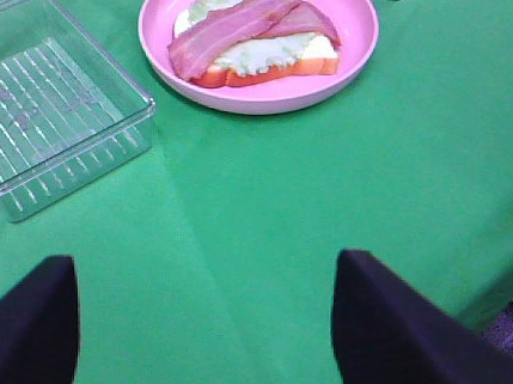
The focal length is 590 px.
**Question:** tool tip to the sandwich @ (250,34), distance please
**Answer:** 410 mm

